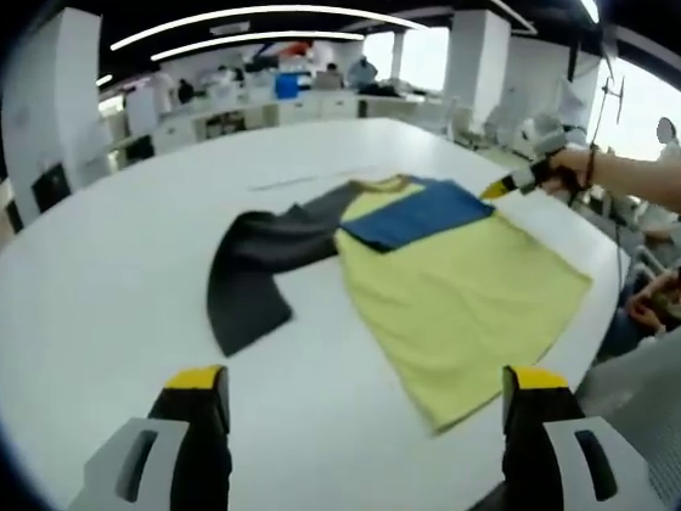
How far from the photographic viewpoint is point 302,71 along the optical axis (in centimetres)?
514.1

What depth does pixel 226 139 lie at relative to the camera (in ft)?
2.81

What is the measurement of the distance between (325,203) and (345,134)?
524mm

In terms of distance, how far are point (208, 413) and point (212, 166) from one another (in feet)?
2.30

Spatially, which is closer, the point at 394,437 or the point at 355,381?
the point at 394,437

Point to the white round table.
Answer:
(111, 303)

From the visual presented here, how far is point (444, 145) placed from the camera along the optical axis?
0.81 metres

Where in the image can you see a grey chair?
(652, 382)

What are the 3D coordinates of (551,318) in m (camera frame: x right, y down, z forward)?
(0.264, 0.079, 0.238)

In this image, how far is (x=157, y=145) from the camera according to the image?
5.367 ft

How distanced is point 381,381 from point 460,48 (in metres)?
5.04

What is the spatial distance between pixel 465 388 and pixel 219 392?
0.20 m

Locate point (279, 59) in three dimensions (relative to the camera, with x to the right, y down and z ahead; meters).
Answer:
(-1.573, -4.626, 4.706)

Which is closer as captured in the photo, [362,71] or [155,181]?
[155,181]

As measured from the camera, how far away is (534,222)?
42.0 cm

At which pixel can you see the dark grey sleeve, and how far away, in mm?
(251, 273), 304 mm

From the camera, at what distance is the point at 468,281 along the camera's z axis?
0.29 metres

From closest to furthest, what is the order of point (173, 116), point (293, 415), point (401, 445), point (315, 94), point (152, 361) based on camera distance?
point (401, 445) < point (293, 415) < point (152, 361) < point (173, 116) < point (315, 94)

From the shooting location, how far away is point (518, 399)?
0.213 feet

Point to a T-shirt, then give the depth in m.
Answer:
(463,297), 0.274 m

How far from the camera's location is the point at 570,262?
323 mm
